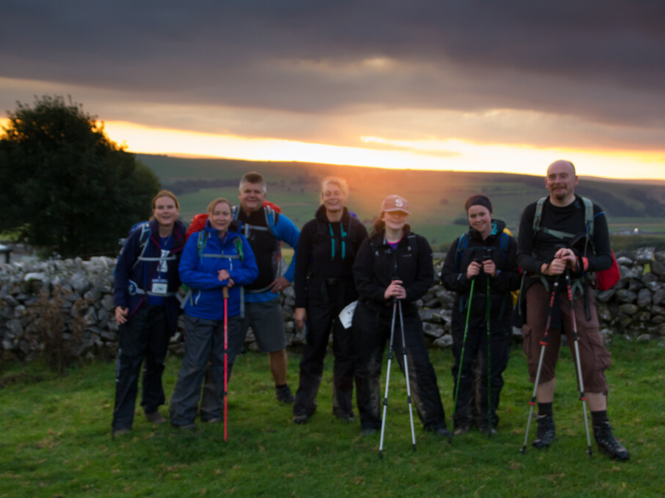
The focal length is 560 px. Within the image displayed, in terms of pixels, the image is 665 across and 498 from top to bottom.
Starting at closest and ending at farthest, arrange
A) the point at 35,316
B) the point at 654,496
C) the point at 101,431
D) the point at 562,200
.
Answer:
1. the point at 654,496
2. the point at 562,200
3. the point at 101,431
4. the point at 35,316

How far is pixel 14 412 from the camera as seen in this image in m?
6.77

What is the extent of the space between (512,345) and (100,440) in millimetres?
6346

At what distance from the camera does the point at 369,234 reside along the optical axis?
5.76 metres

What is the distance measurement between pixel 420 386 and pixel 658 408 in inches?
119

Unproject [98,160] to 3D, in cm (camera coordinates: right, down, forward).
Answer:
(-1491, -568, 3589)

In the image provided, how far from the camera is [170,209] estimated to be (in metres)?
5.79

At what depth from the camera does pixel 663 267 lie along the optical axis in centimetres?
911

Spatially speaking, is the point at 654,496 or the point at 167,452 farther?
the point at 167,452

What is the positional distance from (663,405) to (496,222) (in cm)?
320

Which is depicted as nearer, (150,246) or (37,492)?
(37,492)

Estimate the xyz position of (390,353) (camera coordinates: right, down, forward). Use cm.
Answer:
(55, 100, 533)

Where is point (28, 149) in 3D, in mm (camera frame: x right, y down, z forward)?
(-19393, -6369, 35847)

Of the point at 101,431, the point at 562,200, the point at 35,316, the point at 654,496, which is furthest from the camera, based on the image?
the point at 35,316

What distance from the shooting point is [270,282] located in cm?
640

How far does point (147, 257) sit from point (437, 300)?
5180 mm

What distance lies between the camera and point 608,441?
16.5 feet

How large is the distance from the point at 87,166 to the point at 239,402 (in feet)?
105

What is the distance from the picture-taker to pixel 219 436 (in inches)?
223

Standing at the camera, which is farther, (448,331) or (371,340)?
(448,331)

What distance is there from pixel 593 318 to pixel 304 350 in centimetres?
299

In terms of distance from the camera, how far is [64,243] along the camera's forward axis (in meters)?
35.6

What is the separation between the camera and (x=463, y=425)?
5734 mm
